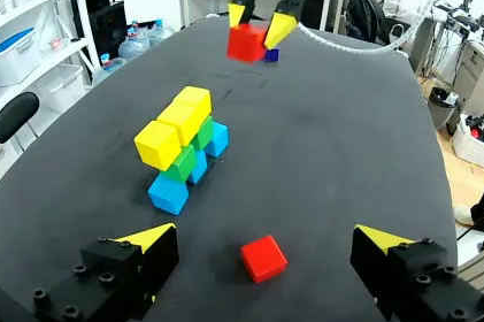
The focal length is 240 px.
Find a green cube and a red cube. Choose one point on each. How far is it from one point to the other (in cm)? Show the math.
Green cube: pixel (179, 169), depth ~ 22.3 cm
Red cube: pixel (264, 260), depth ~ 18.6 cm
Gap in the image plane ~ 11.0 cm
Depth gap = 22.3 - 18.6 = 3.7 cm
Total distance = sqrt(gap in the image plane**2 + depth gap**2) = sqrt(11.0**2 + 3.7**2) = 11.6 cm
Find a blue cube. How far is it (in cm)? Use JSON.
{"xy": [169, 194], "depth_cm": 22.6}
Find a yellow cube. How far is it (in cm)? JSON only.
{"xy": [156, 143], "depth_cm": 19.6}
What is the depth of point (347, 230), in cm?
23.9
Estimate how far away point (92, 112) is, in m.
0.362
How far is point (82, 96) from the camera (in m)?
1.325
